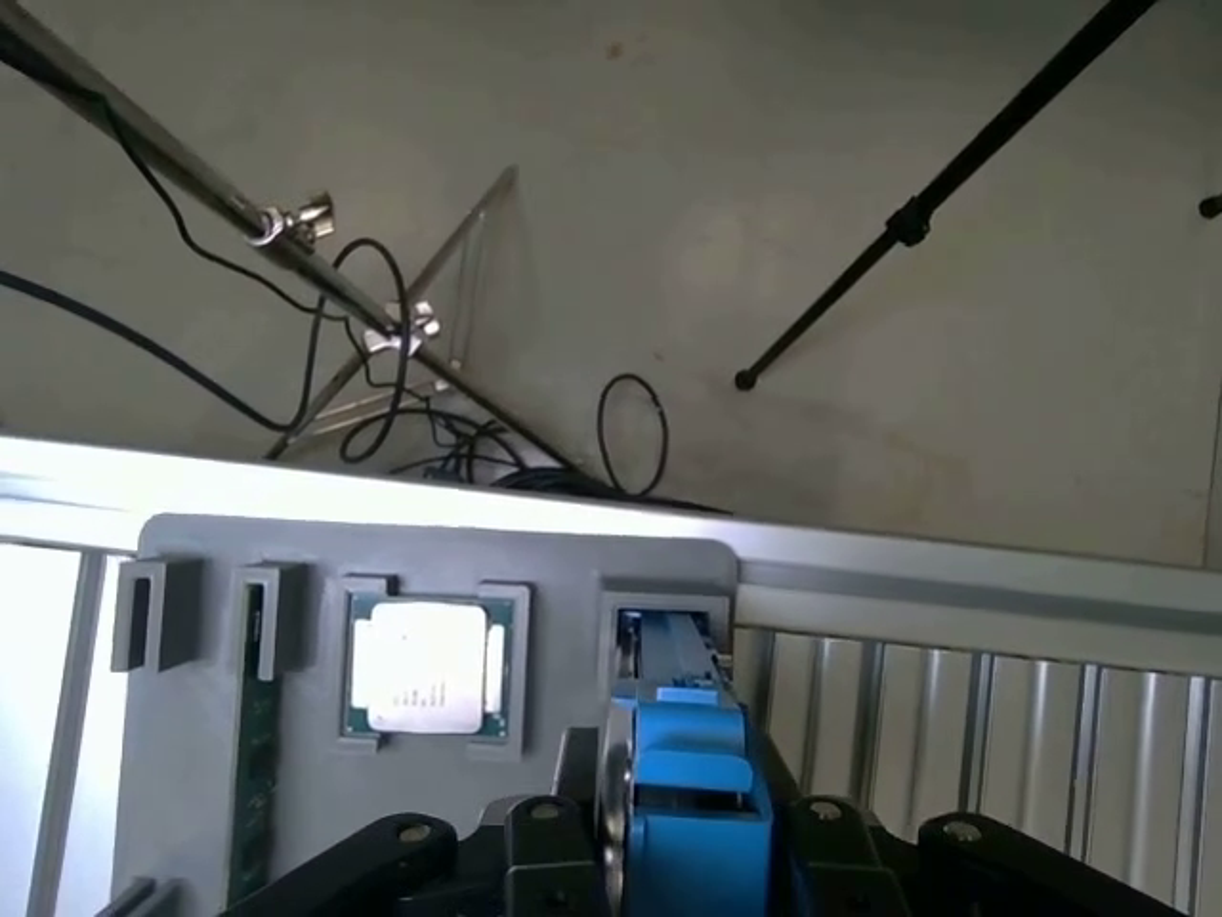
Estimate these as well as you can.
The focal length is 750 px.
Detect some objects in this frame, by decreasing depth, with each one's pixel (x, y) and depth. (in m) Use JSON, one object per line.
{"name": "black cable", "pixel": [451, 423], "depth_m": 1.050}
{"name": "black cable", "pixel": [550, 480], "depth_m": 1.023}
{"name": "black tripod leg", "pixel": [907, 228], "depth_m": 0.675}
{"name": "metal tripod stand", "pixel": [285, 237], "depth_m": 0.455}
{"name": "CPU processor", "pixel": [436, 665], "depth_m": 0.246}

